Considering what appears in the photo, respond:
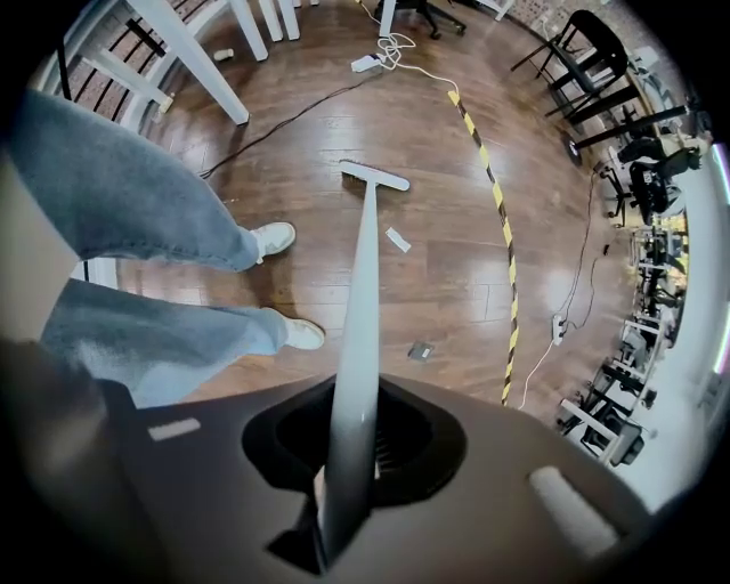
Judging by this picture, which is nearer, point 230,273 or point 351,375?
point 351,375

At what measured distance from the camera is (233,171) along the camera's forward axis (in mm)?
510

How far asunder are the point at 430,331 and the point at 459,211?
48.3 centimetres

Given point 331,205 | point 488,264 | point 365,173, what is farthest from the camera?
point 488,264

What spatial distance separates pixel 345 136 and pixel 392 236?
1.395ft

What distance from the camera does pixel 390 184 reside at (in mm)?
514

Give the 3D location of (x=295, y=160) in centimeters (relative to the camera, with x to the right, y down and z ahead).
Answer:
(-23.8, -46.7, 52.2)

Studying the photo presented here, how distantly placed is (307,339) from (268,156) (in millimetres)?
697

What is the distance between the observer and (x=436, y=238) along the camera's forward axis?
0.594 metres

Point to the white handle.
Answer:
(358, 319)

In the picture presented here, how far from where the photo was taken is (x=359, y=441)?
0.068 meters

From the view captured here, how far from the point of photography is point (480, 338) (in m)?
0.669

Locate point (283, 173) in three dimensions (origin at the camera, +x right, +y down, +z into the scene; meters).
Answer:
(-0.283, -0.416, 0.529)

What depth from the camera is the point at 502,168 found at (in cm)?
55.4

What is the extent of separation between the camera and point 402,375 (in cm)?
67.3

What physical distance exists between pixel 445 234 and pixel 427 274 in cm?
16.7

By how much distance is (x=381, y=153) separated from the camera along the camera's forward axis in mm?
534

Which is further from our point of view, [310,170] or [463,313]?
[463,313]
